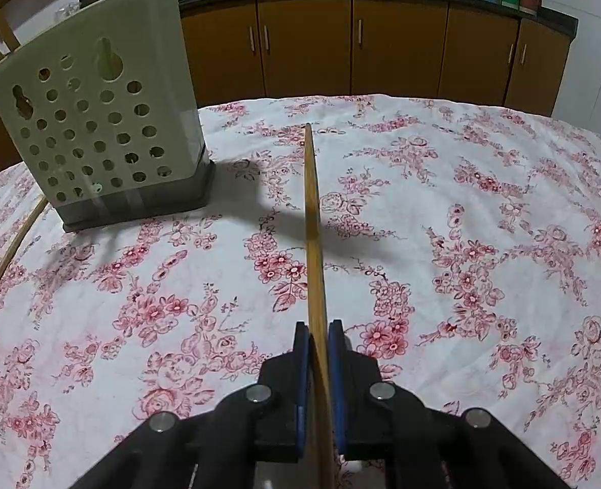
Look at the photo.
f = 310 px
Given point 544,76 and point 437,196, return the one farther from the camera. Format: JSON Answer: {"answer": "point 544,76"}
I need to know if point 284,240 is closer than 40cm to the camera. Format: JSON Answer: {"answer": true}
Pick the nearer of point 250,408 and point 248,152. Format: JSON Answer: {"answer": "point 250,408"}
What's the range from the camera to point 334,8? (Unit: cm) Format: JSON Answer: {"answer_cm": 99.2}
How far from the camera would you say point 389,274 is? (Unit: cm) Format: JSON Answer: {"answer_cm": 15.3}
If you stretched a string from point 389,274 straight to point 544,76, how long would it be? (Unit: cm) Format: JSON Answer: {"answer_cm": 177.5}
